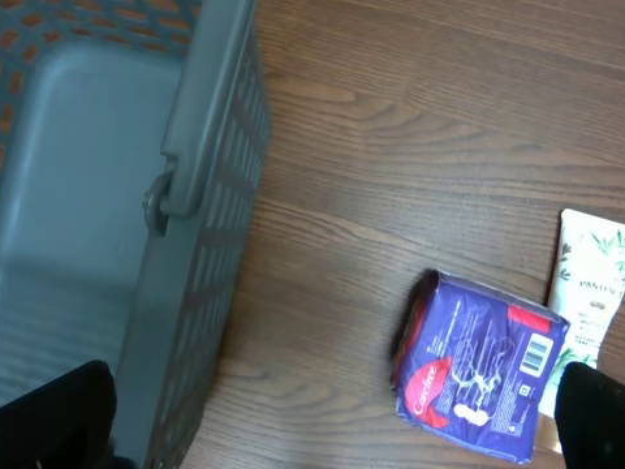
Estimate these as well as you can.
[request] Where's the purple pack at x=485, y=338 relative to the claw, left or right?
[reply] right
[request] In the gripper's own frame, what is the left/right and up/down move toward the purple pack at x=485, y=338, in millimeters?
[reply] right by 129 millimeters / down by 155 millimeters
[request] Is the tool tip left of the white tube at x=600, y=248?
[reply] yep
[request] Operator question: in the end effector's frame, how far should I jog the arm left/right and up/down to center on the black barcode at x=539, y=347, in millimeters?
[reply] right by 175 millimeters / down by 163 millimeters
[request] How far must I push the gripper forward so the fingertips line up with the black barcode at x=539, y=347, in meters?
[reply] 0.202 meters
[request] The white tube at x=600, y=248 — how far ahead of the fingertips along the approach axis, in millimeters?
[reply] 269 millimeters
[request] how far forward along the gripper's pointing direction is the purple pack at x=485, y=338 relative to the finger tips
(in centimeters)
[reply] 20.4 centimeters
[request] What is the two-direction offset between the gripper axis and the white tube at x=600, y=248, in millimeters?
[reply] right by 248 millimeters / down by 106 millimeters
